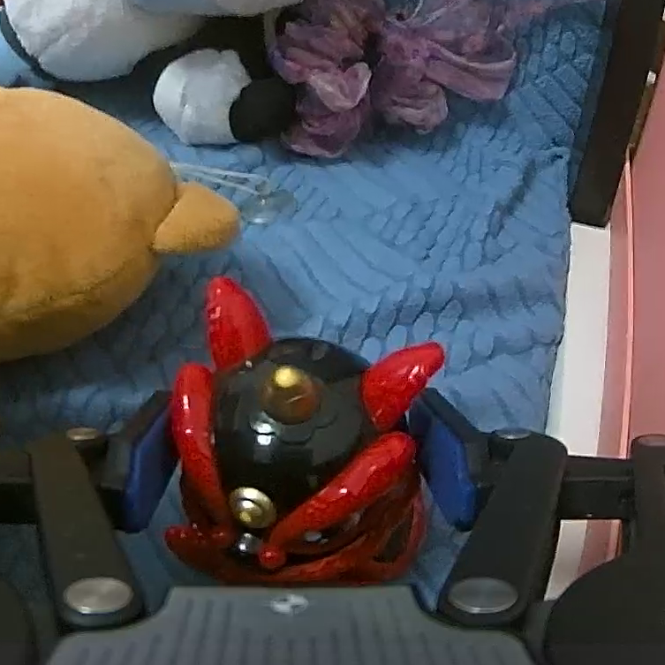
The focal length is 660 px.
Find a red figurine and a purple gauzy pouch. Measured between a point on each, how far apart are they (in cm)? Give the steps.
Red figurine: pixel (298, 475), depth ≈ 11.1 cm
Purple gauzy pouch: pixel (362, 60), depth ≈ 30.3 cm
Offset across the image ≈ 14.4 cm
Depth offset = 30.3 - 11.1 = 19.2 cm
Straight-line distance = sqrt(offset across the image^2 + depth offset^2) = sqrt(14.4^2 + 19.2^2) = 24.0 cm
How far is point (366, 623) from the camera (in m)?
0.06
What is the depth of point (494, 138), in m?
0.31
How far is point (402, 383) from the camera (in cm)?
11.9
